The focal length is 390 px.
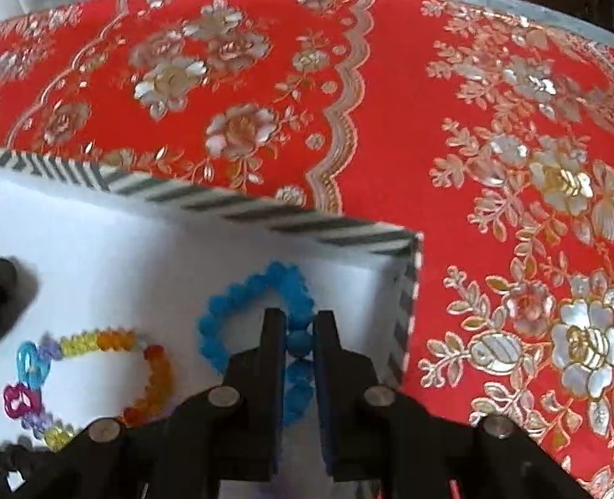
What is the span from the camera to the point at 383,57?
25.8 cm

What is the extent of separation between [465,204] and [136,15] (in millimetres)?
371

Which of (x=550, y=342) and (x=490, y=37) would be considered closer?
(x=550, y=342)

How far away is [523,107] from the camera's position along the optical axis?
22.9cm

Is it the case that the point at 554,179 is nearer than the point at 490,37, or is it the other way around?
the point at 554,179

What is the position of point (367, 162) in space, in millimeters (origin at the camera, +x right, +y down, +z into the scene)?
(34, -48, 206)

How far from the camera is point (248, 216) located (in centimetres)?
15.9

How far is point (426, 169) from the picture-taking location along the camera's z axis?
202 mm

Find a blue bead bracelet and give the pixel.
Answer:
[245, 297]

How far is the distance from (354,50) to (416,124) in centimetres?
9.3

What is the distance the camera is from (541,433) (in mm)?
130

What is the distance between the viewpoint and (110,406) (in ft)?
0.459

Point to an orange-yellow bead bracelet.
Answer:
(121, 358)

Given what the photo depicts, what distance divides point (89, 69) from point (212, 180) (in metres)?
0.203

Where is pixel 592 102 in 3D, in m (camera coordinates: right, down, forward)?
(0.237, -0.114, 0.235)

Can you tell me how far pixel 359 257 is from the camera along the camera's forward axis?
0.526 feet

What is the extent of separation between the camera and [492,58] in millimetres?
261

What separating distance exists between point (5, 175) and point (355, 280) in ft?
0.763
